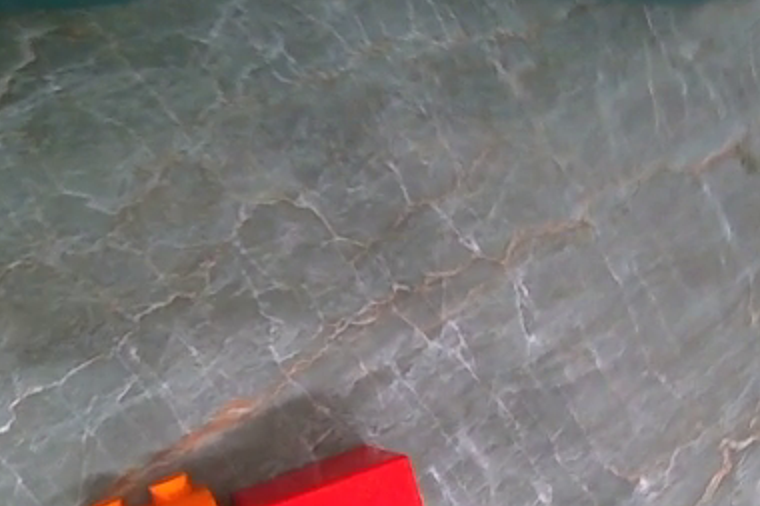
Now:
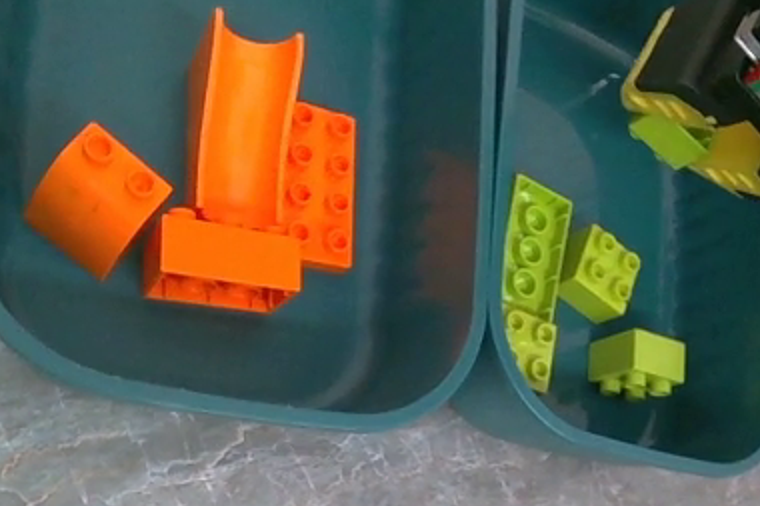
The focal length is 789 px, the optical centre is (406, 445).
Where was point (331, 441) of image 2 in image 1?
[188, 35]
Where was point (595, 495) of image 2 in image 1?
[655, 64]
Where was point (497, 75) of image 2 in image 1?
out of view
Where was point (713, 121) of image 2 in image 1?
out of view
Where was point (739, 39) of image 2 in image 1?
out of view
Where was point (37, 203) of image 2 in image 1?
out of view
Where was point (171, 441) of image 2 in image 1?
out of view
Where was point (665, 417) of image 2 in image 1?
out of view
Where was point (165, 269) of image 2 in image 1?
out of view
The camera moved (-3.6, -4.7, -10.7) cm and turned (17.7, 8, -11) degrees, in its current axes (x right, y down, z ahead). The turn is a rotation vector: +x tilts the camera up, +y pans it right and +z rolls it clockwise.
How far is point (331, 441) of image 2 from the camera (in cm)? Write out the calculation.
Same point in image 1: (188, 35)
Lens distortion: small
With the camera's turn undone = (188, 35) rotated by (-17.7, -8, 11) degrees = (151, 258)
Disparity in y = 258 - 441 = -183 px
Pixels from centre = 258 - 445 = -187 px
Depth = (focal length * move down - pixels from centre * move ahead) / disparity = (789 * (-4.7) - (-187) * (-10.7)) / (-183) = (-3708.3 - 2000.9) / (-183) = -5709.2 / (-183) = 31.2 cm
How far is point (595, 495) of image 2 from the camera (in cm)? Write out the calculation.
Same point in image 1: (655, 64)
Lens distortion: small
With the camera's turn undone = (655, 64) rotated by (-17.7, -8, 11) degrees = (561, 377)
Disparity in y = 377 - 495 = -118 px
Pixels from centre = 377 - 445 = -68 px
Depth = (focal length * move down - pixels from centre * move ahead) / disparity = (789 * (-4.7) - (-68) * (-10.7)) / (-118) = (-3708.3 - 727.6) / (-118) = -4435.9 / (-118) = 37.6 cm
